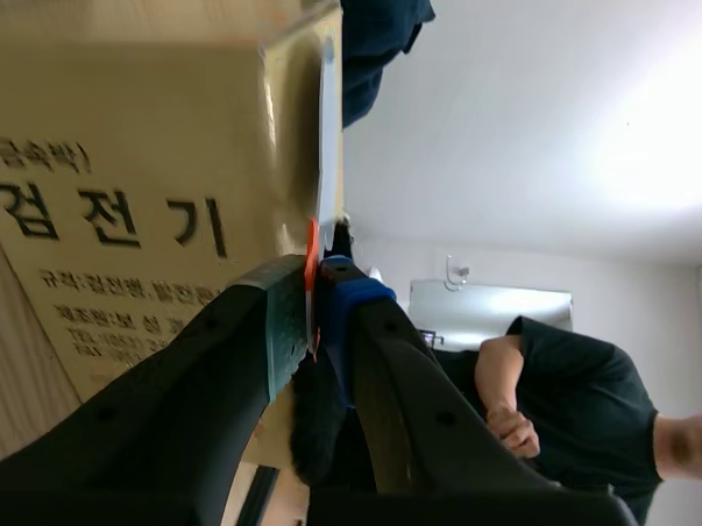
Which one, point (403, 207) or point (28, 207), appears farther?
point (403, 207)

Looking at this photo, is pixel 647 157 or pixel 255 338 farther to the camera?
pixel 647 157

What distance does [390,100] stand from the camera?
147.9 centimetres

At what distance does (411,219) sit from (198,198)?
2.216 m

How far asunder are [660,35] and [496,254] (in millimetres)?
1528

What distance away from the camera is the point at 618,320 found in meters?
2.327

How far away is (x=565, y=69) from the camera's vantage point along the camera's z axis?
1228 millimetres

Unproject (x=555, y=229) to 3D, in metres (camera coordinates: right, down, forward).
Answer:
(0.981, -0.159, 2.159)

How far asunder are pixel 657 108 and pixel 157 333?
1.569 meters

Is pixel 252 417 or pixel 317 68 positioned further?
pixel 317 68

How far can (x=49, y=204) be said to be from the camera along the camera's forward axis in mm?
141

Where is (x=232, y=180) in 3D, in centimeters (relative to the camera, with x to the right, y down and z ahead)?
(-3.3, -2.3, 12.6)

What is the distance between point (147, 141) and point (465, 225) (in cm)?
224.9

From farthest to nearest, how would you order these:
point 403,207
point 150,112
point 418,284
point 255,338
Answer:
1. point 418,284
2. point 403,207
3. point 150,112
4. point 255,338

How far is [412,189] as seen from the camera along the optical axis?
2023 millimetres

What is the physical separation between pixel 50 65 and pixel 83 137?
0.019m

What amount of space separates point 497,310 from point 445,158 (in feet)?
3.680

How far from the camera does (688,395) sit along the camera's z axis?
2196mm

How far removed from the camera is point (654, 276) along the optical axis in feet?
7.636

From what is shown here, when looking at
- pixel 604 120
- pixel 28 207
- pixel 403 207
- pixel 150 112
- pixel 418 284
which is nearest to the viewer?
pixel 150 112

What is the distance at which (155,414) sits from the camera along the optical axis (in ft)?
0.202

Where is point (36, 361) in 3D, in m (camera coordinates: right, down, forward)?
(-0.125, 0.039, 0.181)

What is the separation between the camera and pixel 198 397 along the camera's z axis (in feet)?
0.235
